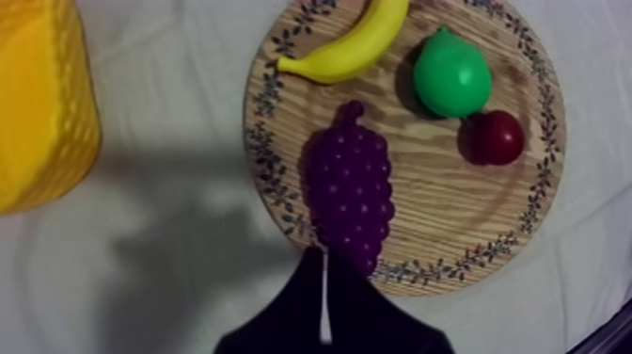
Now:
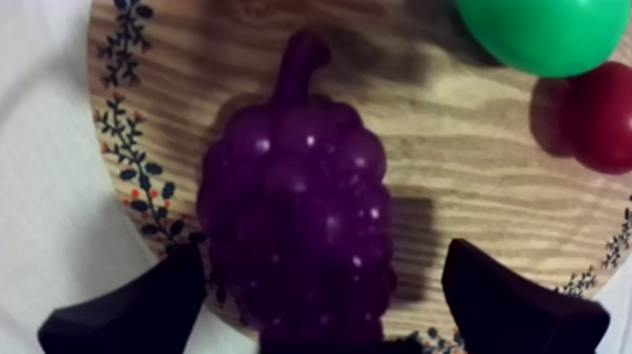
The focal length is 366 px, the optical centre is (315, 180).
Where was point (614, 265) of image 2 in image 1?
[529, 232]
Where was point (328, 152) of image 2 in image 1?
[365, 141]
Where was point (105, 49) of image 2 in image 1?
[257, 98]
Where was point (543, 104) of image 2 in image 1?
[464, 137]
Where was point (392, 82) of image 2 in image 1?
[389, 126]
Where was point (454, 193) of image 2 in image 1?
[420, 181]
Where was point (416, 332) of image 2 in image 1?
[406, 262]
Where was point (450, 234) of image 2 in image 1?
[420, 204]
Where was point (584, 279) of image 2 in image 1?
[508, 238]
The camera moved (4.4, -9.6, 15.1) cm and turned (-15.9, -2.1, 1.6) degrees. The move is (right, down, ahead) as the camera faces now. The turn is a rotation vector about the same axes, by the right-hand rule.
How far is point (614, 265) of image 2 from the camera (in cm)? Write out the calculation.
In image 1: (529, 232)
Lens distortion: too large to triangulate
Estimated depth ≈ 16.7 cm
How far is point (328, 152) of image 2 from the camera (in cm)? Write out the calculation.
In image 1: (365, 141)
Lens distortion: small
With the camera's turn undone = (365, 141) rotated by (15.9, 2.1, -1.6) degrees = (380, 30)
Shift in y = 30 - 152 = -122 px
Pixels from centre = 30 - 180 = -150 px
Depth = (focal length · move down - pixels from centre · move ahead) / shift = (366 · (-9.6) - (-150) · 15.1) / (-122) = (-3513.6 - (-2265)) / (-122) = -1248.6 / (-122) = 10.2 cm
